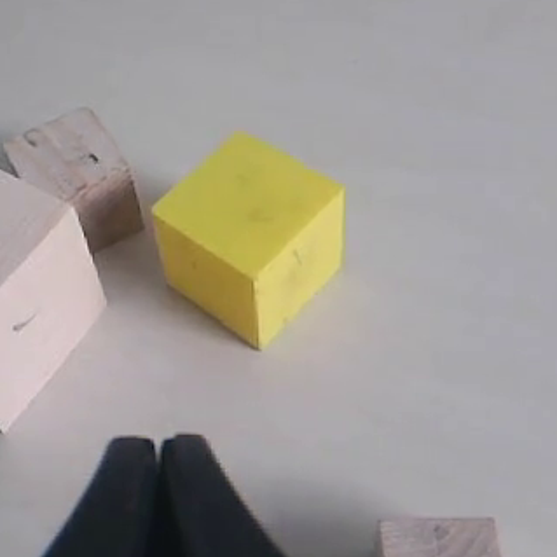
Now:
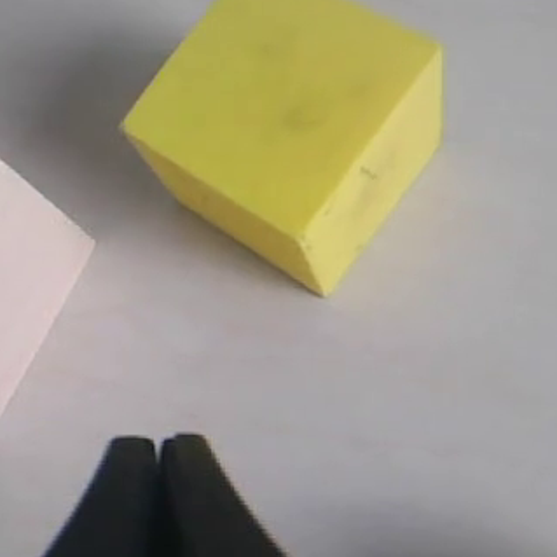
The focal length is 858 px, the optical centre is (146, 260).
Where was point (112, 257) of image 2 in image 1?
[118, 315]
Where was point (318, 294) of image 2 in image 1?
[257, 347]
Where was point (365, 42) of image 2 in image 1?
[302, 181]
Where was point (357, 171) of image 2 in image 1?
[290, 250]
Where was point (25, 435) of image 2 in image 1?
[39, 425]
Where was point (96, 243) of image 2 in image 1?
[107, 304]
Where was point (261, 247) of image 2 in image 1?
[223, 308]
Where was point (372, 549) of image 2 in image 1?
[278, 507]
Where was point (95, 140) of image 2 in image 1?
[114, 243]
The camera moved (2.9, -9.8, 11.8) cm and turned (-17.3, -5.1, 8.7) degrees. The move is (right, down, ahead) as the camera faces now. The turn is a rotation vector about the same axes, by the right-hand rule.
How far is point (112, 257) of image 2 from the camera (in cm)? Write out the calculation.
Same point in image 1: (118, 315)
Lens distortion: small
Without the rotation = (118, 315) rotated by (17.3, 5.1, -8.7) degrees = (184, 50)
Shift in y = 50 - 257 = -207 px
Pixels from centre = 50 - 260 = -210 px
Depth = (focal length * move down - pixels from centre * move ahead) / shift = (858 * (-9.8) - (-210) * 11.8) / (-207) = (-8408.4 - (-2478)) / (-207) = -5930.4 / (-207) = 28.6 cm
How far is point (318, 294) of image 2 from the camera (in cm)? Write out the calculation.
Same point in image 1: (257, 347)
Lens distortion: small
Without the rotation = (257, 347) rotated by (17.3, 5.1, -8.7) degrees = (331, 61)
Shift in y = 61 - 294 = -233 px
Pixels from centre = 61 - 260 = -199 px
Depth = (focal length * move down - pixels from centre * move ahead) / shift = (858 * (-9.8) - (-199) * 11.8) / (-233) = (-8408.4 - (-2348.2)) / (-233) = -6060.2 / (-233) = 26.0 cm
